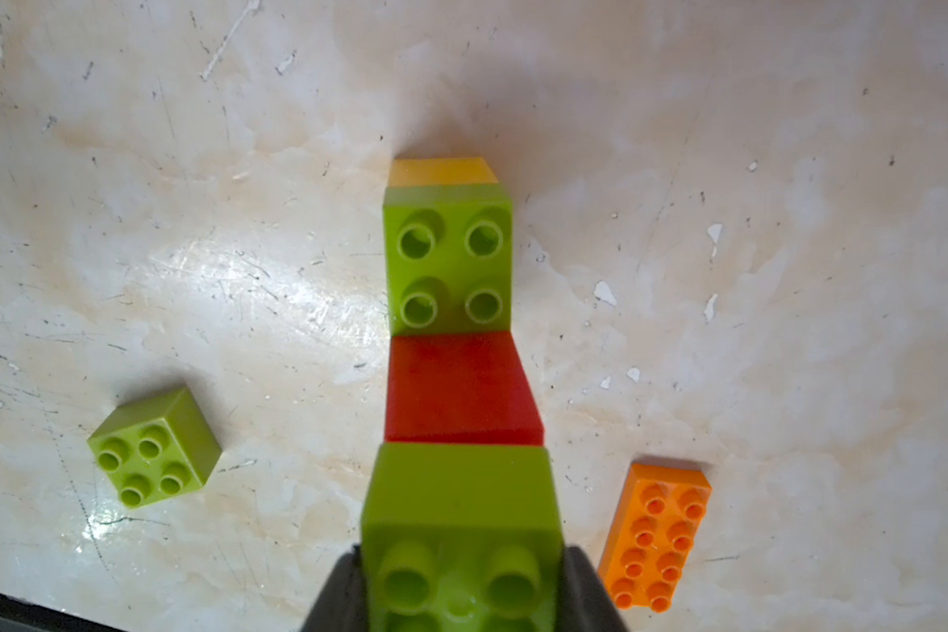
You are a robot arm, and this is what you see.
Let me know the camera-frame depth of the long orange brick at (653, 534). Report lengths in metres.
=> roughly 0.223 m
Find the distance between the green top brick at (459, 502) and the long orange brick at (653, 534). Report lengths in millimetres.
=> roughly 171 mm
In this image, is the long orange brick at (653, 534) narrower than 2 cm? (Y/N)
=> N
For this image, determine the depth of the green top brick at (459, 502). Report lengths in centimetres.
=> roughly 8.8 cm
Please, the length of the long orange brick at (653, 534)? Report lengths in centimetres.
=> roughly 6.5 cm
